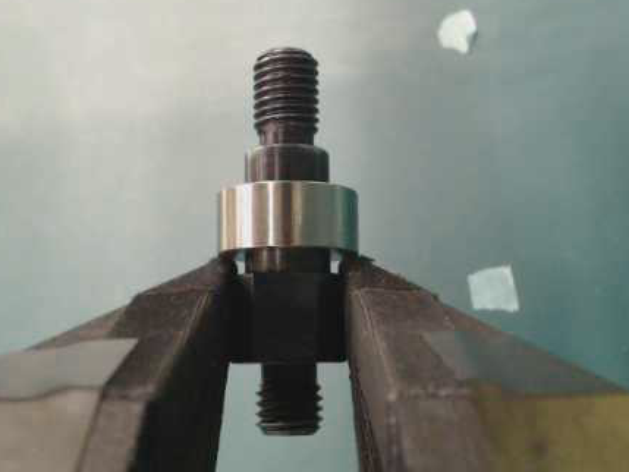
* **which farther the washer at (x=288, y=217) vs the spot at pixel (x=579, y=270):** The spot at pixel (x=579, y=270)
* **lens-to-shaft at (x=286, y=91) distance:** 6.3 inches
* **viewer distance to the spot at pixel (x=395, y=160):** 9.8 inches
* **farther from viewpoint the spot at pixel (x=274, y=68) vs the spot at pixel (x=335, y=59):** The spot at pixel (x=335, y=59)
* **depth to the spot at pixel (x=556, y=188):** 9.2 inches
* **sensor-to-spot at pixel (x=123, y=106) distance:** 11.0 inches
